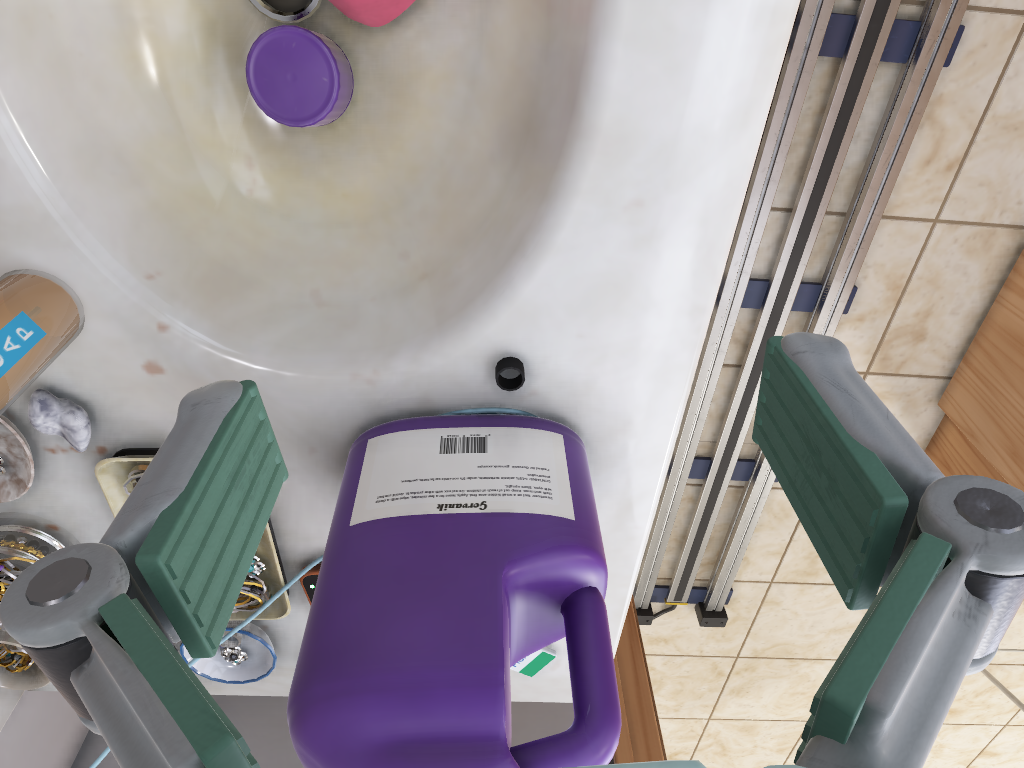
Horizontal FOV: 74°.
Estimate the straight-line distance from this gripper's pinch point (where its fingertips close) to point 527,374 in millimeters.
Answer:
313

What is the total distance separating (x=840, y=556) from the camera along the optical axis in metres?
0.105

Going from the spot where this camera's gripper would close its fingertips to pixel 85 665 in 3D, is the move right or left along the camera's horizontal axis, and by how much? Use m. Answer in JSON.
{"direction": "left", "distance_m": 0.056}

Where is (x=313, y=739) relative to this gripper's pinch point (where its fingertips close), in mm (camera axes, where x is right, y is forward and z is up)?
(-88, 164, -152)

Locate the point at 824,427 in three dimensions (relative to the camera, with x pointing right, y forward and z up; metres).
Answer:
(0.049, 0.108, -0.007)

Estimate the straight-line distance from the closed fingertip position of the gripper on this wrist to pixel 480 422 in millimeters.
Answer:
312

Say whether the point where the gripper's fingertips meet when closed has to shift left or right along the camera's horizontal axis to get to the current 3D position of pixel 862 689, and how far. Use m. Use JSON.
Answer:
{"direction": "right", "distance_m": 0.036}

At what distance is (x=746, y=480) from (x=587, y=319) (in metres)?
1.287

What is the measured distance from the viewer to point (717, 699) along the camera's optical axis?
6.986ft

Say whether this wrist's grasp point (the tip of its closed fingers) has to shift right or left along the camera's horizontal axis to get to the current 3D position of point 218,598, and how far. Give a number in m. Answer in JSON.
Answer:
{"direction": "left", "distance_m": 0.048}

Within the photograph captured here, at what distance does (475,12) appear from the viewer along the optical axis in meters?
0.415

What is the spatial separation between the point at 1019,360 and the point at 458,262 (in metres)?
1.260

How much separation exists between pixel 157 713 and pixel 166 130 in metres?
0.453

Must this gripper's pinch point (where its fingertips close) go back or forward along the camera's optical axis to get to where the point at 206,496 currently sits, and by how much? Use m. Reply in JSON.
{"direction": "back", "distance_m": 0.029}

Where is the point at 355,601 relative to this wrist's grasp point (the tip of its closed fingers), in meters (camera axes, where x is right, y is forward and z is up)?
(-0.078, 0.202, -0.103)

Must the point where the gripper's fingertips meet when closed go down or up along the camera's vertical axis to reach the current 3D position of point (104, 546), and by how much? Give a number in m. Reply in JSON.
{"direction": "down", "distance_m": 0.018}

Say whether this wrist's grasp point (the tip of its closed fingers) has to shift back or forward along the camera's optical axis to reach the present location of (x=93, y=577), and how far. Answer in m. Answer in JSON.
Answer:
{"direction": "back", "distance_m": 0.045}

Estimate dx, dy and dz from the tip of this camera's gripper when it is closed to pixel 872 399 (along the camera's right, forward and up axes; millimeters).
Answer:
(58, -26, 2)

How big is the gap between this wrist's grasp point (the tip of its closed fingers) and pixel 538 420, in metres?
0.319

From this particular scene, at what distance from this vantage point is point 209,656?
0.107 m
